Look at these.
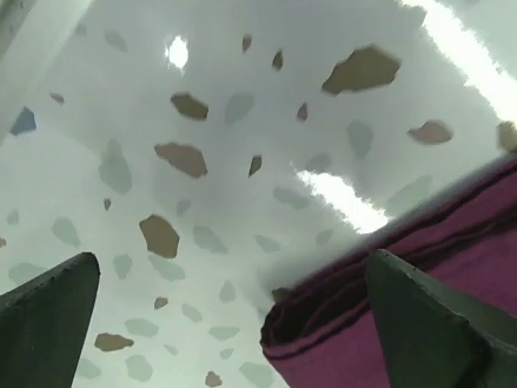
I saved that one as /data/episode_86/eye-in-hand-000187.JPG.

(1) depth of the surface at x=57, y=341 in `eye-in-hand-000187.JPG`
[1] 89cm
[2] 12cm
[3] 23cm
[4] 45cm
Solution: 2
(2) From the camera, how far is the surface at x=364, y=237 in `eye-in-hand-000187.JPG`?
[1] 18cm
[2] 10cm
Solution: 1
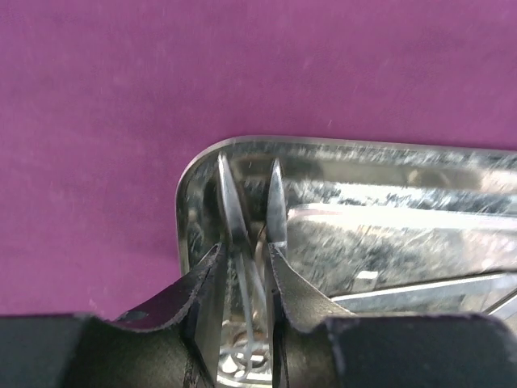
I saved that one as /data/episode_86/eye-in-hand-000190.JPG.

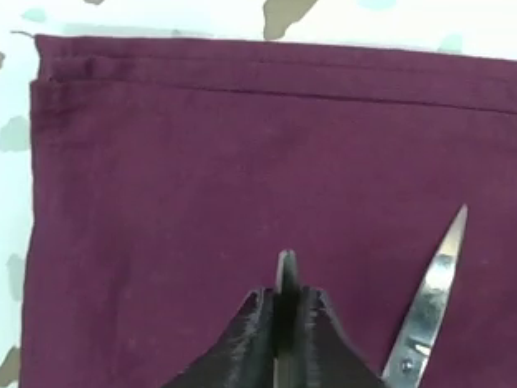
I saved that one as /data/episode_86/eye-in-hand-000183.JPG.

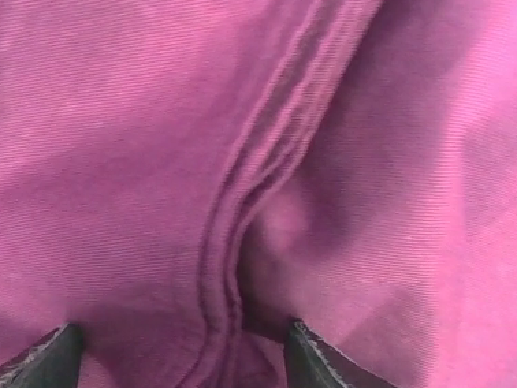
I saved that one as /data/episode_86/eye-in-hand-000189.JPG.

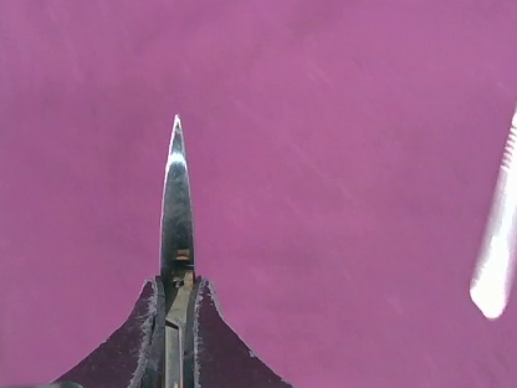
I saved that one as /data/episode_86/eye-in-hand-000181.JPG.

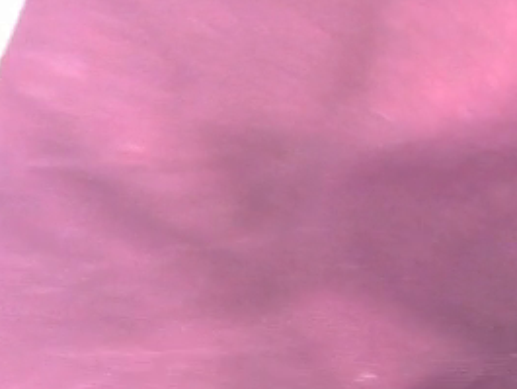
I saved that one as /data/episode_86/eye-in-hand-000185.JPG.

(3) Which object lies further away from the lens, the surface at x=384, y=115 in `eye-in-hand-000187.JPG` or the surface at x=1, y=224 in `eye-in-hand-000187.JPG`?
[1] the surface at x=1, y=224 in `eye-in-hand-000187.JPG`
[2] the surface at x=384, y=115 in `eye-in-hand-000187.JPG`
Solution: 1
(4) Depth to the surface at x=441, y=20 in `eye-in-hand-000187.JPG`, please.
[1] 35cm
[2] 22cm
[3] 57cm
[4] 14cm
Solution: 4
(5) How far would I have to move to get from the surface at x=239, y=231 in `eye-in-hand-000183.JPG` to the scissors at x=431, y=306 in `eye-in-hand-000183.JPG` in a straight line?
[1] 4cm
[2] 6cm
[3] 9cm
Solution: 2
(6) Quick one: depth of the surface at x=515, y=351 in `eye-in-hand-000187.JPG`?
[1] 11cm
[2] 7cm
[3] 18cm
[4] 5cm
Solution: 2
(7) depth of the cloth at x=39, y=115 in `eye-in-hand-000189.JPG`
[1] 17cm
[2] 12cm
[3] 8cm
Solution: 2
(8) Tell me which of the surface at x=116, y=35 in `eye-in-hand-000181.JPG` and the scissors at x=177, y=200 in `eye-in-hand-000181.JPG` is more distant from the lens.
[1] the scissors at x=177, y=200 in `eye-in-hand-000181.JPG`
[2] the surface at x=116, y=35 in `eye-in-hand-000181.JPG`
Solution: 2
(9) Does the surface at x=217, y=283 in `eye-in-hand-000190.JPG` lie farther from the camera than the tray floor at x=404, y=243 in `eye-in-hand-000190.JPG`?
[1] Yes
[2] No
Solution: 2
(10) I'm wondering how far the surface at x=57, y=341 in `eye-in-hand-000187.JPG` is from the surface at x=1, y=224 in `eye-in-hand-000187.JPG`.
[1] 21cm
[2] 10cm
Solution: 2
